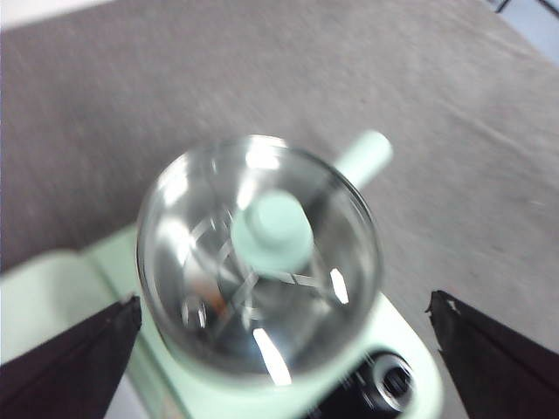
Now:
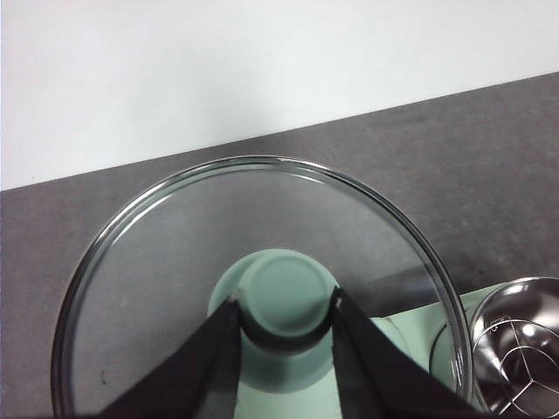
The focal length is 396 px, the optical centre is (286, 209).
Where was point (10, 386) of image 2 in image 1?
out of view
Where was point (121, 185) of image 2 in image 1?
out of view
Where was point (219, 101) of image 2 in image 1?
out of view
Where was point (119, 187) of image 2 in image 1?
out of view
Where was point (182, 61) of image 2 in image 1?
out of view
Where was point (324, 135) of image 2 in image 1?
[12, 46]
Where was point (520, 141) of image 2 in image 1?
[257, 29]
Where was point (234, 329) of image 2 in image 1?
on the gripper
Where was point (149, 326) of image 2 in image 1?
out of view
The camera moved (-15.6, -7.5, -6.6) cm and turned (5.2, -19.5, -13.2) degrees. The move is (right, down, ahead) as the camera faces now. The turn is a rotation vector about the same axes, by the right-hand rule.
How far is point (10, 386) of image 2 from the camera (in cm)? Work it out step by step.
Same point in image 1: out of view, so can't triangulate
Depth ≈ 42.6 cm
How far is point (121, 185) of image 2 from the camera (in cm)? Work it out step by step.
Same point in image 1: out of view, so can't triangulate
Depth ≈ 55.4 cm
